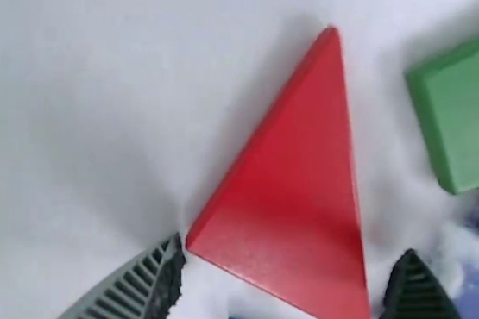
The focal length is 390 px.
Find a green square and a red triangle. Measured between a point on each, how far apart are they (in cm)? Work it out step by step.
Green square: pixel (448, 119), depth ≈ 9.4 cm
Red triangle: pixel (293, 214), depth ≈ 10.7 cm
Gap across the image ≈ 4.2 cm
Depth gap = 10.7 - 9.4 = 1.3 cm
Total distance = √(gap across the image² + depth gap²) = √(4.2² + 1.3²) = 4.4 cm
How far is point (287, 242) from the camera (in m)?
0.110
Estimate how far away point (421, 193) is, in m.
0.112
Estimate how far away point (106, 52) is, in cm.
9.7
